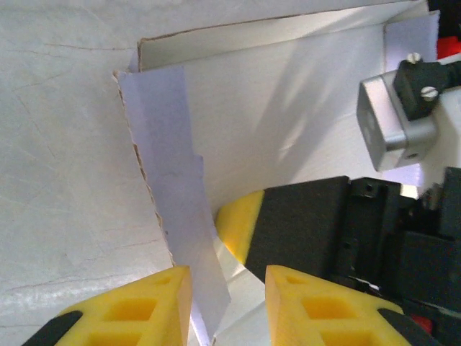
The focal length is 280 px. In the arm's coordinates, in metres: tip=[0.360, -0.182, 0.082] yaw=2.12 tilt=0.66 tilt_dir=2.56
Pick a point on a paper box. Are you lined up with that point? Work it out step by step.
Paper box: pixel (263, 90)
Going straight down, the gripper lands at: (156, 224)
Gap right in the picture ≈ 0.066 m
Gap up in the picture ≈ 0.068 m
Picture right, in the arm's axes = (cos(yaw), sin(yaw)) = (cos(2.12), sin(2.12)) = (-0.522, 0.853)
Picture up, in the arm's axes = (-sin(yaw), cos(yaw)) = (-0.853, -0.522)
Move = gap right × picture right + gap up × picture up = 0.066 × (-0.522, 0.853) + 0.068 × (-0.853, -0.522) = (-0.092, 0.021) m
Goal = tip + move = (0.360, -0.182) + (-0.092, 0.021) = (0.268, -0.161) m
Distance to move = √((-0.092)² + 0.021²) = 0.094 m
Lined up (within 0.02 m)? 0.094 ≥ 0.02, so no
